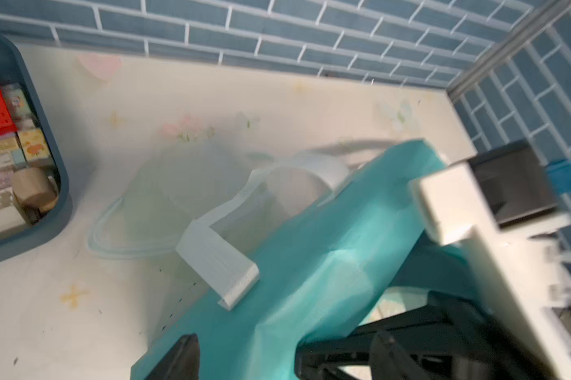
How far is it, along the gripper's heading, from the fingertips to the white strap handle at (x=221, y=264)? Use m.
0.063 metres

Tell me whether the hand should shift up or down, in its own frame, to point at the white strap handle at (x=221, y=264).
down

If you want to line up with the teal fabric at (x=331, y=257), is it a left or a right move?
right

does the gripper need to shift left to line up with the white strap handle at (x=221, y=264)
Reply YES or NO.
YES

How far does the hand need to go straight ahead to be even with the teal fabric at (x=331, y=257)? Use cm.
5.7 centimetres

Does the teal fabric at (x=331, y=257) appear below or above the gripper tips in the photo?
above

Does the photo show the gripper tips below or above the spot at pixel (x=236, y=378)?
above

